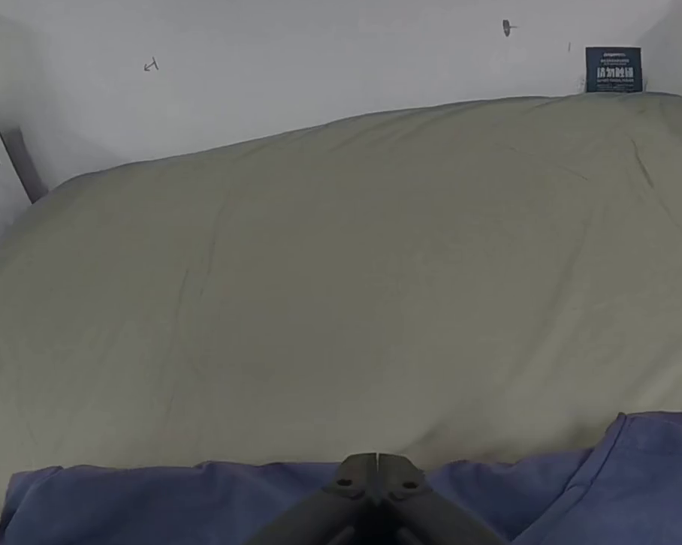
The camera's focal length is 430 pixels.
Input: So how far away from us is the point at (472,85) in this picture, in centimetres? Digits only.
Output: 102.2
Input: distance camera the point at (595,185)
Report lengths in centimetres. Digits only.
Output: 53.6
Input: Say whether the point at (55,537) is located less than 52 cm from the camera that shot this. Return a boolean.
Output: True
